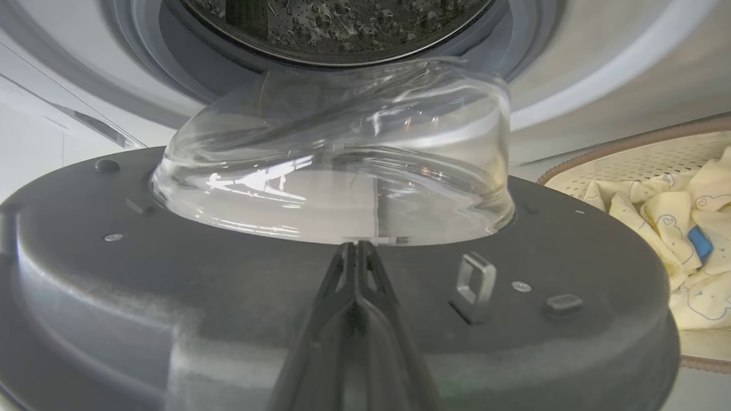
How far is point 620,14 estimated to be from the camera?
199 mm

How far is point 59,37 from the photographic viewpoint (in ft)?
0.594

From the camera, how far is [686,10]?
182mm

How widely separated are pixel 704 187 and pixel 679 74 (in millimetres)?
195

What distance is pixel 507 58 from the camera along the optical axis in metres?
0.280

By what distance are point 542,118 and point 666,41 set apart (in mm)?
150

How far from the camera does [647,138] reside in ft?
1.092

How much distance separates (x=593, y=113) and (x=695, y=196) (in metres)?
0.157

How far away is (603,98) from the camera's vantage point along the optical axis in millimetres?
297

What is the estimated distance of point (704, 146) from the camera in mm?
293

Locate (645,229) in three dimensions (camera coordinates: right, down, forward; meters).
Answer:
(0.327, 0.029, 0.363)

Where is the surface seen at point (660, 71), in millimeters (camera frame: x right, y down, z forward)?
(228, -104, 236)

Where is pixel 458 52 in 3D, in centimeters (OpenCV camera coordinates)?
(9.9, -16.3, 33.3)

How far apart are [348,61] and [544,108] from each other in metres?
0.227

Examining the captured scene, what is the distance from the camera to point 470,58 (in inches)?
12.50

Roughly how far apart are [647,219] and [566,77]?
217 mm

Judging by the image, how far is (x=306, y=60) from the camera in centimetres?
33.4
